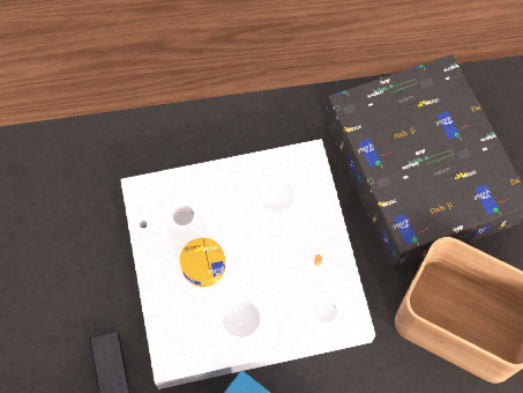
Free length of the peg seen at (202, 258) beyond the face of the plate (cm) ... 1.8
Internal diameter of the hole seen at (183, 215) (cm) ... 1.9
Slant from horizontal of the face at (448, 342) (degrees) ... 90
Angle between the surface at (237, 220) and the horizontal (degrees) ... 0
